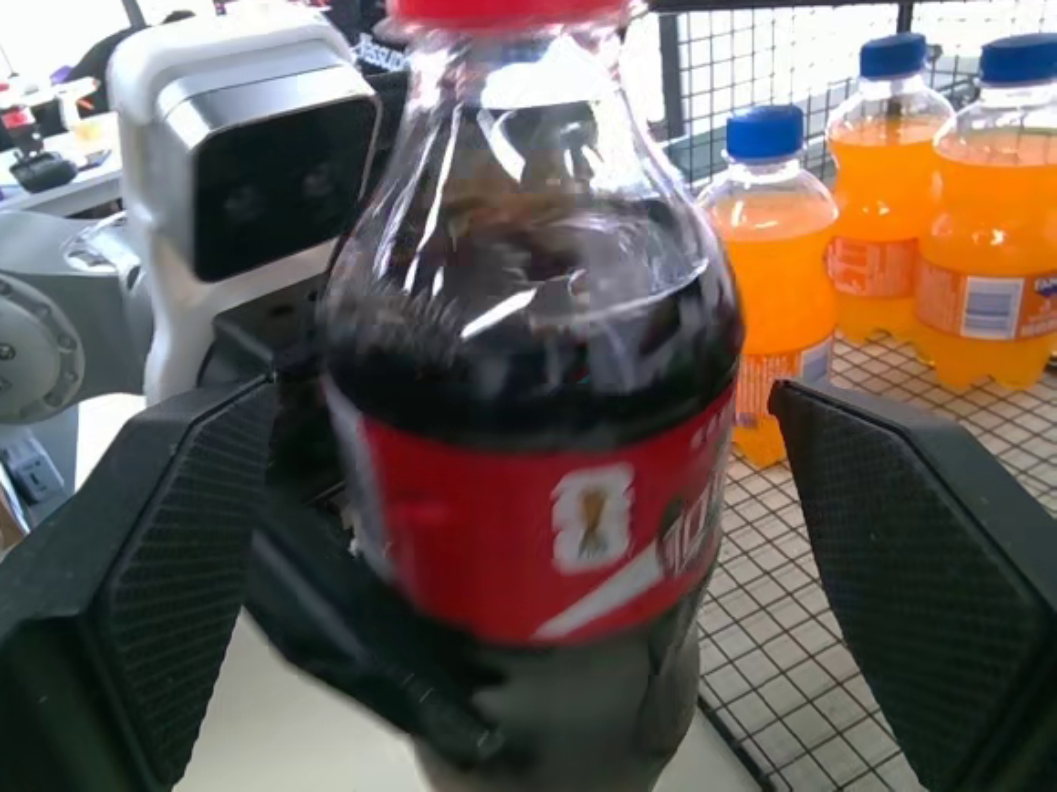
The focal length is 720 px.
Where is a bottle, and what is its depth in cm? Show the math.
Position in the image: (986, 294)
Edge pixels: (986, 46), (986, 375)
Span in the image = 375 − 46 = 329 px
True span ≈ 14.9 cm
Distance = focal length × true span / span in the image = 720 × 14.9 / 329 = 32.6 cm
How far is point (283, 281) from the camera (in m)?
0.16
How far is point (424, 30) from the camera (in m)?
0.08
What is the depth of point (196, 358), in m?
0.16
